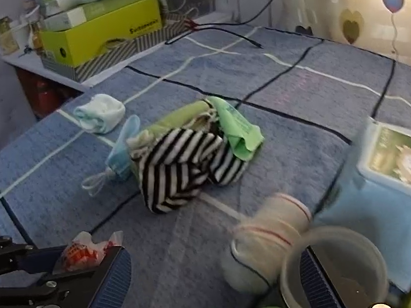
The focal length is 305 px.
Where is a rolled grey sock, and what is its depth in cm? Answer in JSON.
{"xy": [263, 245], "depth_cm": 20.7}
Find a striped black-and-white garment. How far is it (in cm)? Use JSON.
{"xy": [179, 171], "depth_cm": 28.1}
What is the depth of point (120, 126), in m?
0.406
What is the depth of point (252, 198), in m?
0.292
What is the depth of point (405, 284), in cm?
17.6
